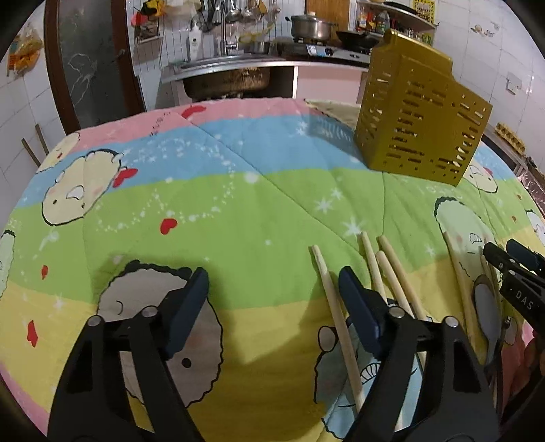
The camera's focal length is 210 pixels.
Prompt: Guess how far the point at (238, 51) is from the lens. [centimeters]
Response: 104 centimeters

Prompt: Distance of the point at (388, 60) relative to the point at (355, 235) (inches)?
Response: 7 inches

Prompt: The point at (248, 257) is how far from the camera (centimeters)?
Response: 13 centimeters

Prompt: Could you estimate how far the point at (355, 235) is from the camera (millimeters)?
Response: 147 millimeters

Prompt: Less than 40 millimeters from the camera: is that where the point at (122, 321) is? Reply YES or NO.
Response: NO

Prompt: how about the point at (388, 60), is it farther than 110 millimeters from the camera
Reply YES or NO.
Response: YES

